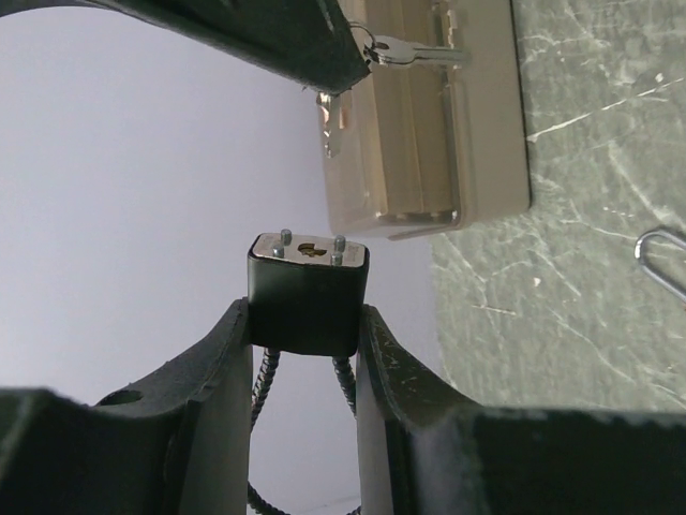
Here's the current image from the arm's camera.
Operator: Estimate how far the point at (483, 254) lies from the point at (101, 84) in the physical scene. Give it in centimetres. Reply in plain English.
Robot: Straight-line distance, the point at (101, 84) to the point at (483, 254): 62.1 cm.
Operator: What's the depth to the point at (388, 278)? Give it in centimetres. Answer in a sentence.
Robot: The point at (388, 278) lies at roughly 82.9 cm from the camera.
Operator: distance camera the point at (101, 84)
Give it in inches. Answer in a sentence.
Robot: Along the camera's viewing axis, the point at (101, 84) is 26.6 in out.
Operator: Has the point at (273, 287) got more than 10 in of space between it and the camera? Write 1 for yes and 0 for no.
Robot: 0
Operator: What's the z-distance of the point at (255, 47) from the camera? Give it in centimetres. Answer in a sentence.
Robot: Seen from the camera, the point at (255, 47) lies at a depth of 11.6 cm.
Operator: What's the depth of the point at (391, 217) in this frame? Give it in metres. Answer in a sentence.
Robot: The camera is separated from the point at (391, 217) by 0.533 m.
